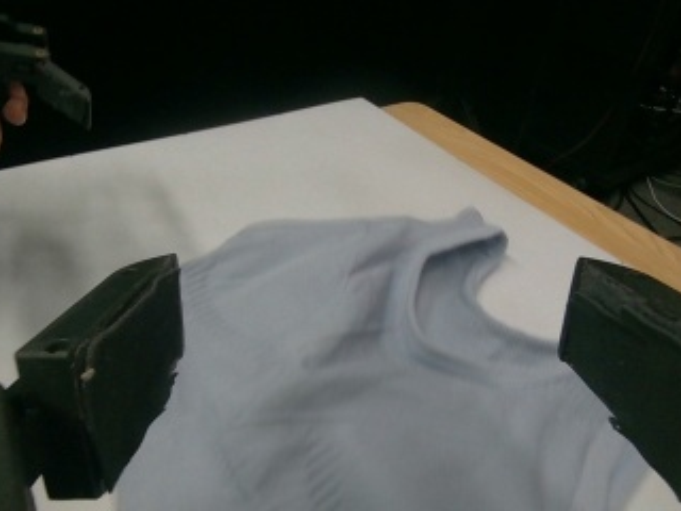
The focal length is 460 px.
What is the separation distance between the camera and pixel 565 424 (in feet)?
0.860

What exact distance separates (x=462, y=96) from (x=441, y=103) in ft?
0.360

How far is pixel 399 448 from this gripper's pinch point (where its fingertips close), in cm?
15.9

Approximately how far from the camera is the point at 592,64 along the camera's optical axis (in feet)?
4.587

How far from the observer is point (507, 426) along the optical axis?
0.256m

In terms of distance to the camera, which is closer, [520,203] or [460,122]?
[520,203]

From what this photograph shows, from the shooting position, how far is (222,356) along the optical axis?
10.53 inches

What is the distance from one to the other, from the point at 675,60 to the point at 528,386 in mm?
2010

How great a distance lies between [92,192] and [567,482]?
0.449 meters

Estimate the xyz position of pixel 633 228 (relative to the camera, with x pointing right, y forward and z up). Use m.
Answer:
(0.289, 0.465, 0.026)

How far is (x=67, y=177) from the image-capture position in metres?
0.461

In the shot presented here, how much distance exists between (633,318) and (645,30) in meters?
1.572

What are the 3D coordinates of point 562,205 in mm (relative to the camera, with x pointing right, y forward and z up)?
(233, 492, 52)

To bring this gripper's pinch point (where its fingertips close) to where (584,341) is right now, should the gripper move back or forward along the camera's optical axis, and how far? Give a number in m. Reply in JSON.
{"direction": "back", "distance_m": 0.023}

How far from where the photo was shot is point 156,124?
63.1 centimetres

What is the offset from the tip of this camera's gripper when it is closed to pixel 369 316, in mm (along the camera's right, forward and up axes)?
(12, 175, -31)

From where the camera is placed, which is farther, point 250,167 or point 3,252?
point 250,167

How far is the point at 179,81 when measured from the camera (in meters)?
0.628

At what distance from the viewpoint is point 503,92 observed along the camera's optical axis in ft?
5.161

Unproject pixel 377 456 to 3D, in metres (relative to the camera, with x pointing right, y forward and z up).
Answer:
(0.019, 0.235, -0.102)

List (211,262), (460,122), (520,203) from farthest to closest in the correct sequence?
(460,122) > (520,203) > (211,262)

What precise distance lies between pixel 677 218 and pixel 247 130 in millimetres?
1685

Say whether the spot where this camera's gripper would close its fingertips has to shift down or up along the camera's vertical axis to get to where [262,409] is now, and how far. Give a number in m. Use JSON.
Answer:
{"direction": "down", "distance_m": 0.072}

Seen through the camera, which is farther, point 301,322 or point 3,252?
point 3,252

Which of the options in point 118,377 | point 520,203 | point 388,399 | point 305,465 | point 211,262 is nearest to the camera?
point 118,377

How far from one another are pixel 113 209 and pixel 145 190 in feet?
0.130

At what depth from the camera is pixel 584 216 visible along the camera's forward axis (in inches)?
18.87
